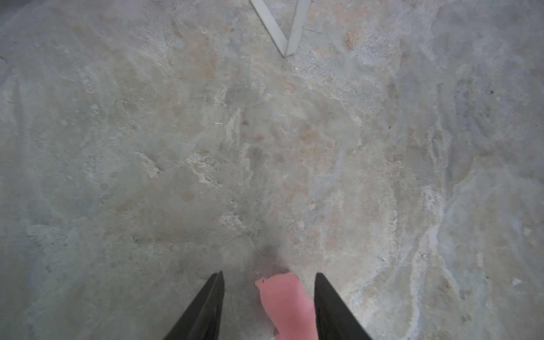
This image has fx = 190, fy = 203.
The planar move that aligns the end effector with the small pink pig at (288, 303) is 0.5 inches right and 1.4 inches down.
